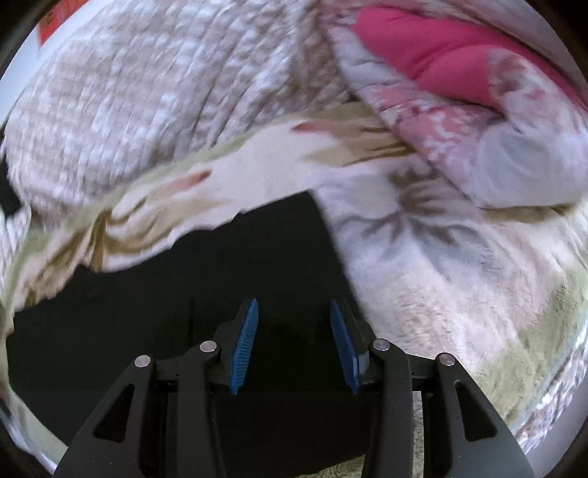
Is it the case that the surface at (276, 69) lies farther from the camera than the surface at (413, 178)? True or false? True.
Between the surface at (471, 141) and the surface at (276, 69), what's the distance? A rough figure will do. 334 millimetres.
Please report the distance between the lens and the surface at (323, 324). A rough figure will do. 117 millimetres.
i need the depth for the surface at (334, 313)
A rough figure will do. 105 millimetres.
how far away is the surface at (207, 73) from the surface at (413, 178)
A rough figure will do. 362 millimetres.
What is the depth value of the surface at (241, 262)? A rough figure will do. 153 millimetres.
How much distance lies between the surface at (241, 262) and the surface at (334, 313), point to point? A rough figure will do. 76 millimetres.
